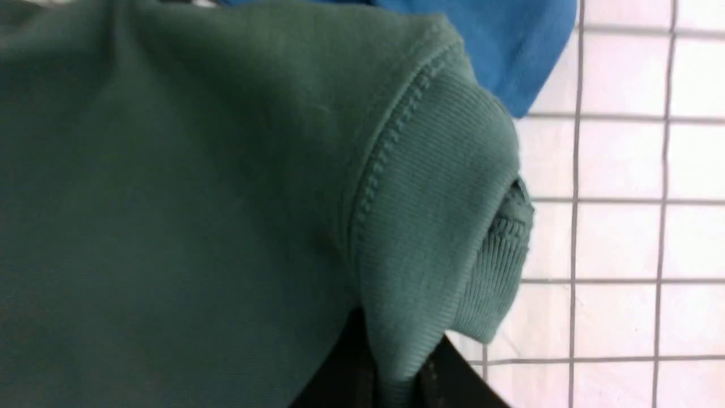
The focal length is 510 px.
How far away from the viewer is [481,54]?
9.30 inches

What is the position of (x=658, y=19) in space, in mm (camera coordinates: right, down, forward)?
(141, -96, 255)

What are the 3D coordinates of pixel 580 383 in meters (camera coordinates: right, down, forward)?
(0.106, 0.087, 0.266)

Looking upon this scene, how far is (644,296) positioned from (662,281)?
0.49 inches

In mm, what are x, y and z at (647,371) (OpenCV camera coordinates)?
(143, 83, 270)

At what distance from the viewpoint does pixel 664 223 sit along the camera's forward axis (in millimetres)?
265

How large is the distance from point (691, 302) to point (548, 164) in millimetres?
108

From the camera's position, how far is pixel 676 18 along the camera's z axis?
0.841ft

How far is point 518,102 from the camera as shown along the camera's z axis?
24.6 cm

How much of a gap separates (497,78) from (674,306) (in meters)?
0.152

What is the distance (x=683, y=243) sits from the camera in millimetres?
267

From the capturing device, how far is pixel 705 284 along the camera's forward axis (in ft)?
0.887

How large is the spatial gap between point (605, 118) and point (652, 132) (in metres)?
0.026

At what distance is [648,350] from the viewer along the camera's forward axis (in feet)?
0.883

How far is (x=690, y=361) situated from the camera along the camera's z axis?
0.894 feet

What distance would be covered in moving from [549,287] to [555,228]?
0.030m

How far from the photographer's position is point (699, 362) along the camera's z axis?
0.273m

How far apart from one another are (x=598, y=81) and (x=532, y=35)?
1.73 inches
